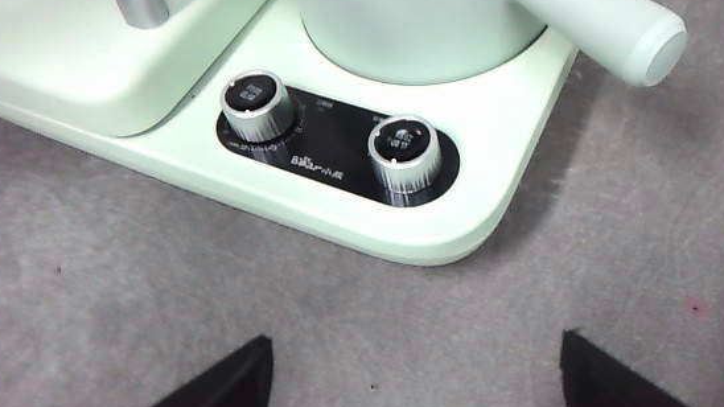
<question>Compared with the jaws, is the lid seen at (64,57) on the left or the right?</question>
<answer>Left.</answer>
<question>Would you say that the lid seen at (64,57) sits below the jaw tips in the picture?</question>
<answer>No.</answer>
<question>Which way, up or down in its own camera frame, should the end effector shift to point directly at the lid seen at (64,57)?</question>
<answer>Up.</answer>
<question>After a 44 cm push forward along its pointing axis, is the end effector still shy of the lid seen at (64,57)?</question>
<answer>No.</answer>
